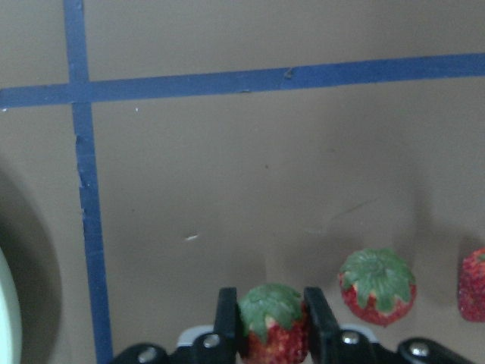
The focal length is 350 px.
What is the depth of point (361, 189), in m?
0.164
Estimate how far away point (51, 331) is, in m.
0.184
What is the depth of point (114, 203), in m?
0.174
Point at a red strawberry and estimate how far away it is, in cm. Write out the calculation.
Position in the image: (472, 274)
Edges: (471, 253), (471, 321)
Apparent size = 321 - 253 = 68 px
True size ~ 3.0 cm
Distance = focal length * true size / apparent size = 350 * 3.0 / 68 = 15.4 cm
